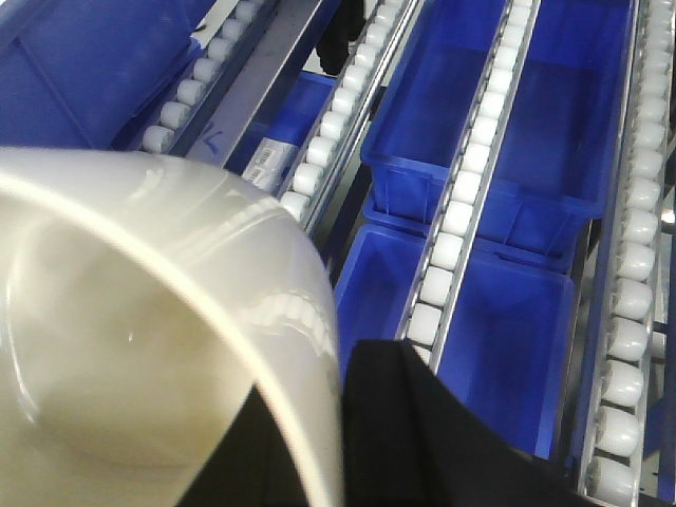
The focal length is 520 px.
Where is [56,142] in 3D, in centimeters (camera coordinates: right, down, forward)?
(-24.1, -8.0, 44.9)

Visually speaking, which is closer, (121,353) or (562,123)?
(121,353)

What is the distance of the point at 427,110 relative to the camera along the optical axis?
105.6cm

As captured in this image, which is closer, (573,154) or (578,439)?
(578,439)

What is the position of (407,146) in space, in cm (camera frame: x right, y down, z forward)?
(13.5, -17.4, 101.1)

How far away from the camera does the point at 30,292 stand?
14.5 cm

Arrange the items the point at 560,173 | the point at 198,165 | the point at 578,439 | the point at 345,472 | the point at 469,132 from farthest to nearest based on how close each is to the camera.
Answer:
the point at 560,173 > the point at 469,132 > the point at 578,439 > the point at 198,165 > the point at 345,472

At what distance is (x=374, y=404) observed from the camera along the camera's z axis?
0.292 ft

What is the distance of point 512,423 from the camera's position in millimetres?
811

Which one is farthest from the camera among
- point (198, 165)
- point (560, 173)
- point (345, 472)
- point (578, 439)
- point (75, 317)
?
point (560, 173)

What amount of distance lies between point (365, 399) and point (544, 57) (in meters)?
1.128

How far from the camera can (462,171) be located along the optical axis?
1.551ft

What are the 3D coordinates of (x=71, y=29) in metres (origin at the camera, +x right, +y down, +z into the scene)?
(-0.213, -0.165, 0.419)

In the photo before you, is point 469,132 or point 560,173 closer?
point 469,132

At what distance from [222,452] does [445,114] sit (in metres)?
1.037

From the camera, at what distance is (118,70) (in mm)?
500

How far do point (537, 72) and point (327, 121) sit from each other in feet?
2.382

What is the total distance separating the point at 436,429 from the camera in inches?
3.13

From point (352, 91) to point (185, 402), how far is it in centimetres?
43.3

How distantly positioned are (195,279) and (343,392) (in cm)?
3.6

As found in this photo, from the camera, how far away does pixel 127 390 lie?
0.155m

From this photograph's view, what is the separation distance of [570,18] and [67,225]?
3.524 ft

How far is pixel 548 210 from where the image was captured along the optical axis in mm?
779
